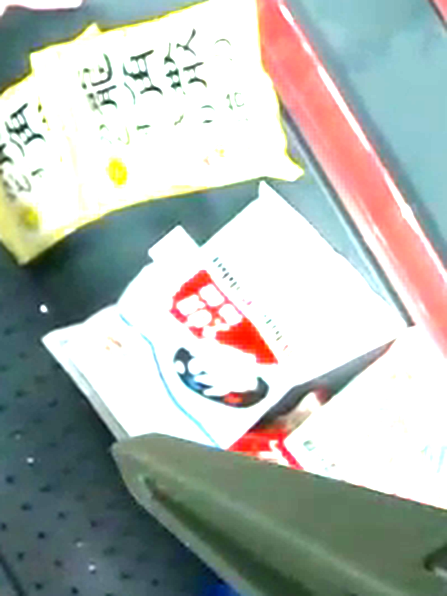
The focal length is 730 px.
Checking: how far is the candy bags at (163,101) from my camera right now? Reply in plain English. I'd say 510 mm.
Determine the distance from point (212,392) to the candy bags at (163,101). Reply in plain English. Close to 214 mm.
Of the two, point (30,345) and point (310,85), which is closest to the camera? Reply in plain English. Point (310,85) is nearer.
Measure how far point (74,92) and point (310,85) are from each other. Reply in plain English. It's about 179 mm.
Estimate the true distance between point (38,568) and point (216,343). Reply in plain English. Roughly 214 mm.
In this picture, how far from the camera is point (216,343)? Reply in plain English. I'd estimate 540 mm.
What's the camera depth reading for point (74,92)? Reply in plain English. 543 mm, roughly.
